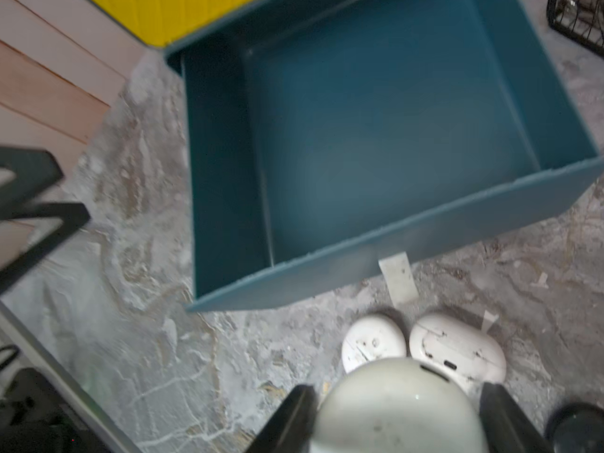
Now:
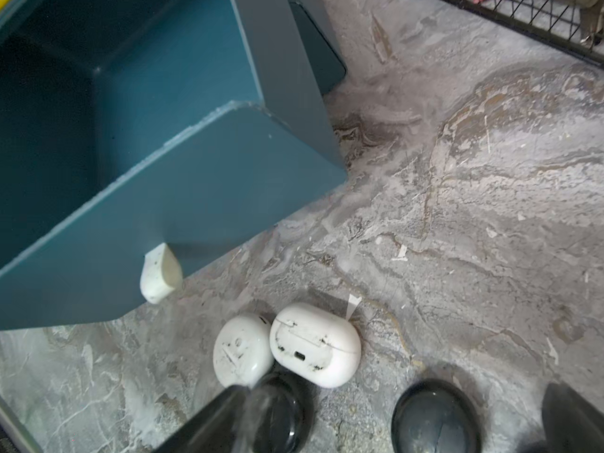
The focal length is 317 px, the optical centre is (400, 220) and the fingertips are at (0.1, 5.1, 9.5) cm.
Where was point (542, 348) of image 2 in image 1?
out of view
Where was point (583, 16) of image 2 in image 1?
out of view
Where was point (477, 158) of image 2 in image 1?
out of view
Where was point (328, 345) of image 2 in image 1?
[482, 359]
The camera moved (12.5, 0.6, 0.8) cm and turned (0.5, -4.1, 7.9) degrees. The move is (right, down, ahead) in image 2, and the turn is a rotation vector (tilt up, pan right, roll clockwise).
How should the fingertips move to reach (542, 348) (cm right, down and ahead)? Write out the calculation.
Match in image 1: out of view, so can't triangulate
Estimated depth: about 17.2 cm
Right of the camera: about 7.7 cm
Down from the camera: about 6.5 cm
From the fingertips = (right, down, depth) - fingertips = (7.7, 6.5, 17.2) - (0.1, 5.1, 9.5) = (7.6, 1.4, 7.7) cm
Between the fingers? no
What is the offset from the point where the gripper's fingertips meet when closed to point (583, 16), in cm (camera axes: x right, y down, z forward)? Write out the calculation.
Match in image 1: out of view, so can't triangulate
Estimated depth: about 19.9 cm
Right of the camera: about 11.6 cm
Down from the camera: about -12.0 cm
From the fingertips = (right, down, depth) - fingertips = (11.6, -12.0, 19.9) - (0.1, 5.1, 9.5) = (11.5, -17.1, 10.4) cm
Between the fingers? no
